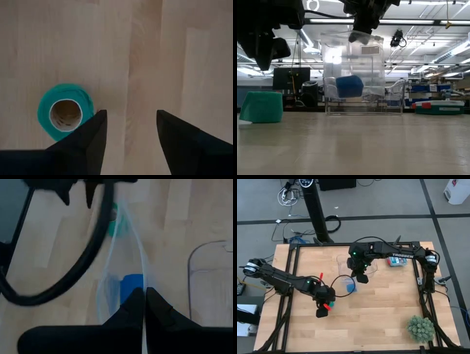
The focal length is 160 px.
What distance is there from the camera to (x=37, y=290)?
0.370 m

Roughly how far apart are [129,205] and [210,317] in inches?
10.92

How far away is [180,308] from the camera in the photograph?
26.8cm

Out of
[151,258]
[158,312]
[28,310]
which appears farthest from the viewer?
[28,310]

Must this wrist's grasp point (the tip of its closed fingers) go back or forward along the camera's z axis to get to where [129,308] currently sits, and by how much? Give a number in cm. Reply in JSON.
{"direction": "back", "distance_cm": 3.6}

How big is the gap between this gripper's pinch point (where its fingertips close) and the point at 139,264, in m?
0.207

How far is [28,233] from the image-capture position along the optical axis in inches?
16.75

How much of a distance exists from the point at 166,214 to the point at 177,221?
2.9 centimetres

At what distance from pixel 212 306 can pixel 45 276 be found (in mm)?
350

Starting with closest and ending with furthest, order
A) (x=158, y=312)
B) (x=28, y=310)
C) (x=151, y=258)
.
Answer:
(x=158, y=312) → (x=151, y=258) → (x=28, y=310)

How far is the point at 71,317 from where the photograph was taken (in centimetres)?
32.6

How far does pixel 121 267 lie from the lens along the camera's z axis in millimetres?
323

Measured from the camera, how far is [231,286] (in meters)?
0.252

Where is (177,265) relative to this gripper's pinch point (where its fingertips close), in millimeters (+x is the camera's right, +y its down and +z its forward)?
(98, -20, 180)

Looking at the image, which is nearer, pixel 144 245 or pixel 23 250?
pixel 144 245

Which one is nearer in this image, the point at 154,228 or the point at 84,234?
the point at 154,228

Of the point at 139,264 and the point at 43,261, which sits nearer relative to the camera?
the point at 139,264

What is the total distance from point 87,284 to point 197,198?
0.948 ft

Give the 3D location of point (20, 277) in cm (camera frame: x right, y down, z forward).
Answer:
(-23.3, 2.8, 39.4)

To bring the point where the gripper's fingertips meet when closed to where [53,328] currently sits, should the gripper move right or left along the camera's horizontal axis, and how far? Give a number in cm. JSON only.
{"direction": "left", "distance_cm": 3.1}

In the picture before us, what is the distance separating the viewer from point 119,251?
0.334 m

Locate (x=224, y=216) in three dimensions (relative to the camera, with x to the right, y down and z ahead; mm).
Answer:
(207, -96, 284)

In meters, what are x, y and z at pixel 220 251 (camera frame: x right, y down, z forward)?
(0.188, -0.027, 0.272)

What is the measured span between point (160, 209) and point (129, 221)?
71 mm

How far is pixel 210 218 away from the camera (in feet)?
0.956

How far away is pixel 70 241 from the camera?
379 millimetres

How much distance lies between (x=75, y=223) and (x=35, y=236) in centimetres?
11.5
